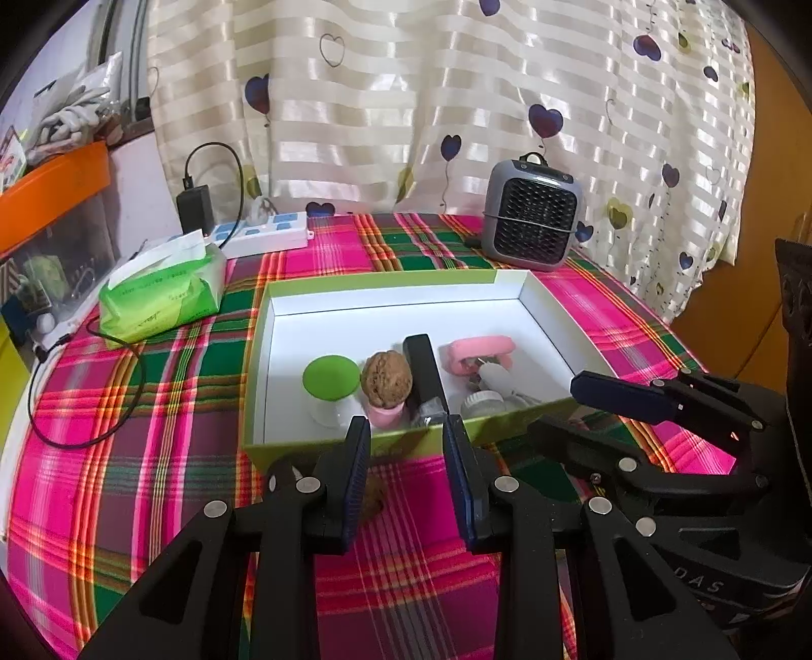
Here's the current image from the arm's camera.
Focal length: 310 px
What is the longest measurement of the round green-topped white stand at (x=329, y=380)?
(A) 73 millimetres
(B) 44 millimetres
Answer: (B)
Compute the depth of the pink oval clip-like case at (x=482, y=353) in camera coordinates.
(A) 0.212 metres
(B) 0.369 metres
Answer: (A)
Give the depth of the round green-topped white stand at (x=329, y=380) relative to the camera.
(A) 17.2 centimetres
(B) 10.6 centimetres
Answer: (A)
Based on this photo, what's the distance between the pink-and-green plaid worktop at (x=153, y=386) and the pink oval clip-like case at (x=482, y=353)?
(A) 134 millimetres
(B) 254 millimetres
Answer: (B)
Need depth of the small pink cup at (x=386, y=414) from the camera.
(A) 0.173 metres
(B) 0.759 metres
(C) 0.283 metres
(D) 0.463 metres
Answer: (A)
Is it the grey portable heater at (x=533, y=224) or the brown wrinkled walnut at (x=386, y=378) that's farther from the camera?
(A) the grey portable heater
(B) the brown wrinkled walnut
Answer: (A)
